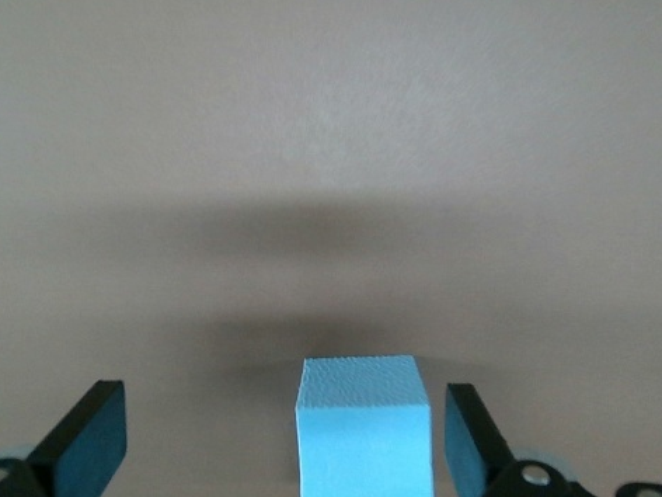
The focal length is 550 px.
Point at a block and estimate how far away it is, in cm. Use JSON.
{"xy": [362, 435], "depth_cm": 23.7}
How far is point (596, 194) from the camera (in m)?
0.287
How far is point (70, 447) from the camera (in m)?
0.117
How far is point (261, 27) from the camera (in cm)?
28.6
